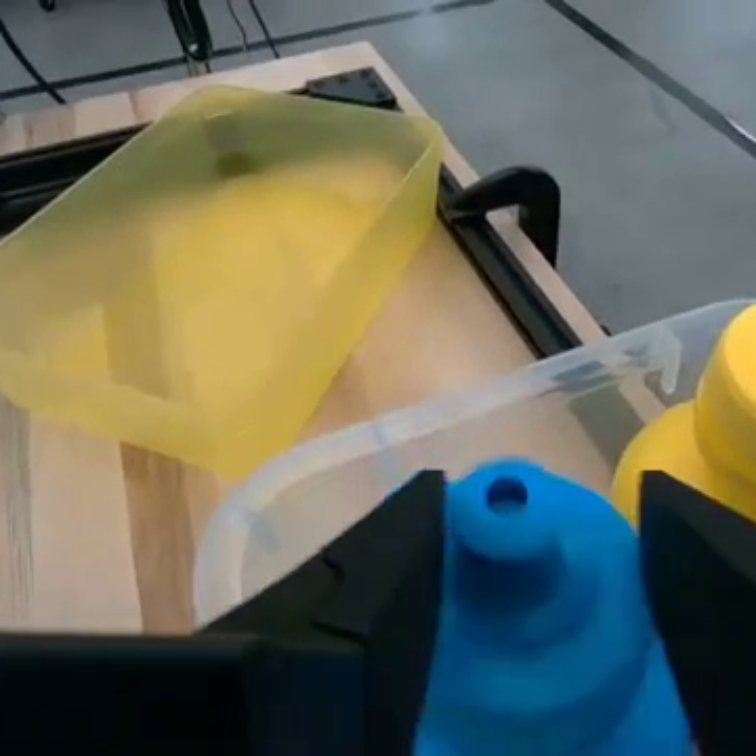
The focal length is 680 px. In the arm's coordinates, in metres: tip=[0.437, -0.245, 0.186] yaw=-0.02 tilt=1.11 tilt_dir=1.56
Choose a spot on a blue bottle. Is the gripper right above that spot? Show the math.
Blue bottle: at (530, 612)
Going straight down, the gripper lands at: (545, 499)
Gap right in the picture ≈ -0.004 m
Gap up in the picture ≈ -0.019 m
Picture right, in the arm's axes = (cos(yaw), sin(yaw)) = (cos(-0.02), sin(-0.02)) = (1.000, -0.020)
Picture up, in the arm's axes = (-sin(yaw), cos(yaw)) = (0.020, 1.000)
Move = gap right × picture right + gap up × picture up = -0.004 × (1.000, -0.020) + (-0.019) × (0.020, 1.000) = (-0.004, -0.019) m
New position = tip + move = (0.437, -0.245) + (-0.004, -0.019) = (0.433, -0.264) m
Distance to move = √((-0.004)² + (-0.019)²) = 0.019 m
Lined up (within 0.02 m)? 0.019 < 0.02, so yes
